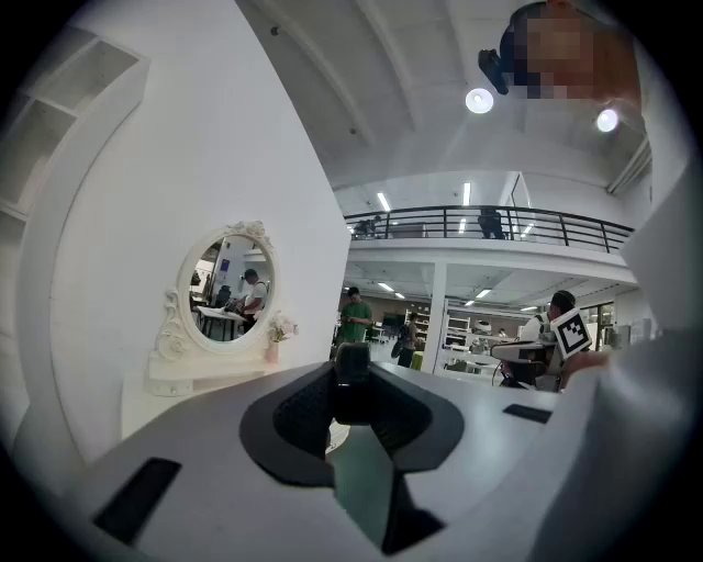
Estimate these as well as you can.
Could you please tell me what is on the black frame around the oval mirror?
The mirror's frame is actually white or cream, with ornate carving.
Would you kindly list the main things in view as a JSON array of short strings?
["gripper jaws", "mirror", "vase with flowers", "white wall", "shelves", "balcony railing", "ceiling lights", "pillar", "people", "square marker panel"]
The spot at pixel (432, 363) — depth?
Around 99.8 in
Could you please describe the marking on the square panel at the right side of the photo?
It has a black-and-white, blocky fiducial-style pattern with a white border.
Estimate depth: the point @ (353, 367).
Around 3.7 in
